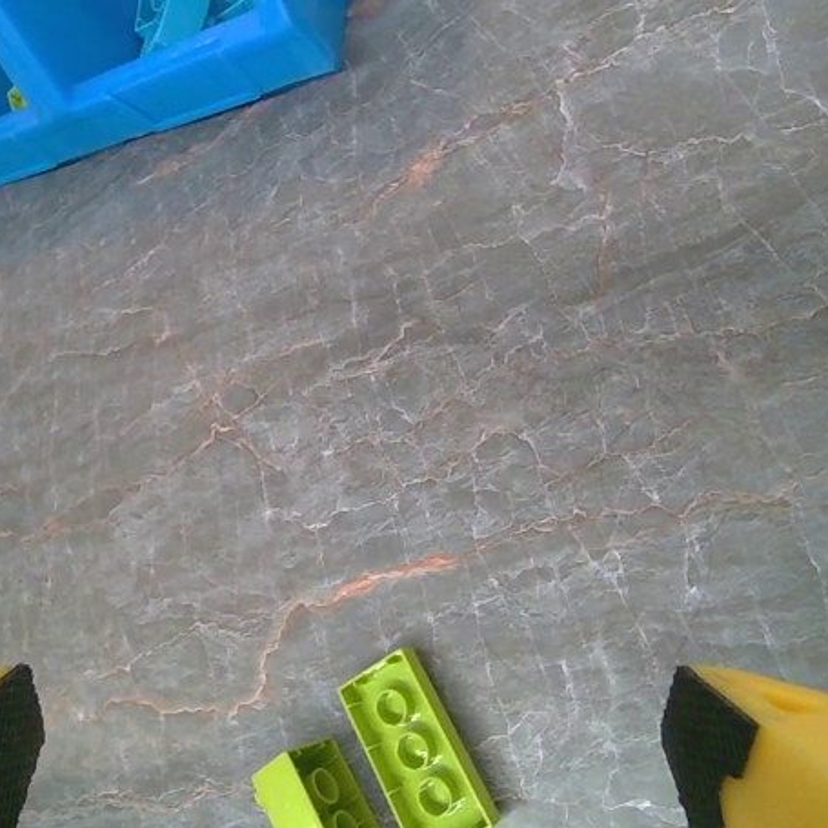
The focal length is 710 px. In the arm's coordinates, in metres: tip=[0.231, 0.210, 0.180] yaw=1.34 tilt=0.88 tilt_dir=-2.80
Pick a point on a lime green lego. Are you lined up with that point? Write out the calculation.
Lime green lego: pixel (426, 774)
Spot straight below the gripper: (633, 645)
Error right in the image ≈ -0.071 m
Error up in the image ≈ -0.044 m
Image right, in the arm's axes = (cos(yaw), sin(yaw)) = (cos(1.34), sin(1.34)) = (0.229, 0.973)
Image up, in the arm's axes = (-sin(yaw), cos(yaw)) = (-0.973, 0.229)
Move = error right * image right + error up * image up = -0.071 * (0.229, 0.973) + (-0.044) * (-0.973, 0.229) = (0.027, -0.079) m
New position = tip + move = (0.231, 0.210) + (0.027, -0.079) = (0.258, 0.131) m
Length of the move = sqrt(0.027^2 + (-0.079)^2) = 0.083 m
Lined up (within 0.02 m)? 0.083 >= 0.02, so no
